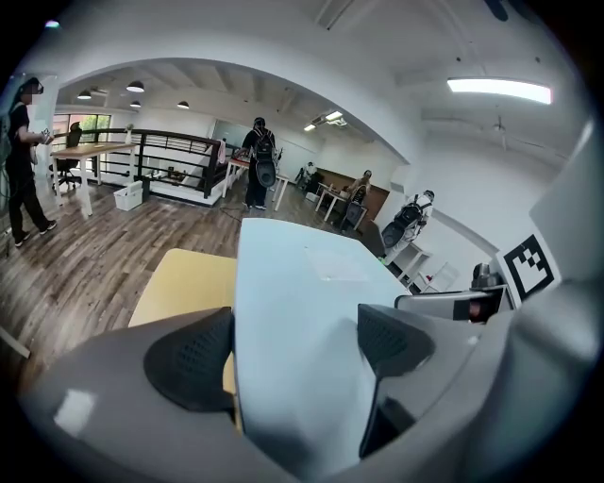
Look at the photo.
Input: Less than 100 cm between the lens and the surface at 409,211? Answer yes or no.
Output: no
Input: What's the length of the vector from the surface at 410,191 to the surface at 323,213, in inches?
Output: 101.7 in
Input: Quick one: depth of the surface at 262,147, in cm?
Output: 204.7 cm
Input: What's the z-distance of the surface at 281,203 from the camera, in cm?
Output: 377.6 cm
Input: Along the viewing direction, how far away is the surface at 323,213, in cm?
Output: 456.1 cm
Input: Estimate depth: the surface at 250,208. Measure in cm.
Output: 256.2 cm
